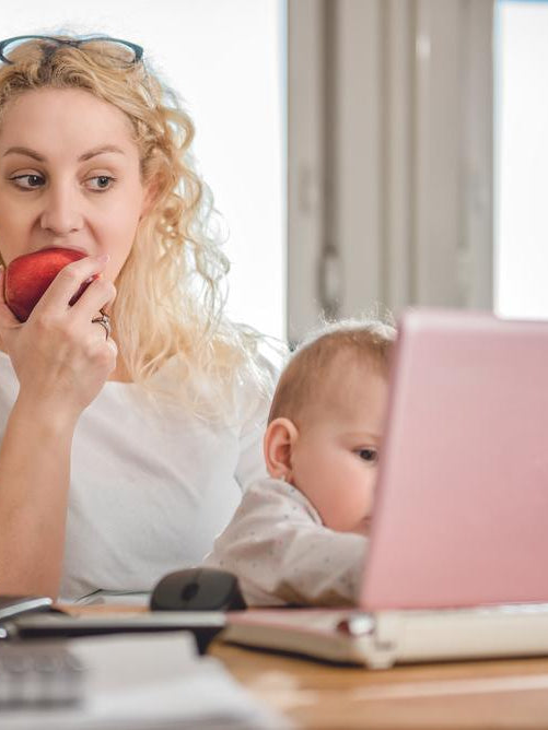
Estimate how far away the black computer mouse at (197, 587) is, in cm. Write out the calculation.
Edges: (149, 601), (245, 602)
Real span ≈ 5.3 cm
Apparent span = √((245 - 149)² + (602 - 601)²) = 96 px
Focal length ≈ 1780 px
Distance = focal length · real span / apparent span = 1780 · 5.3 / 96 = 98.3 cm
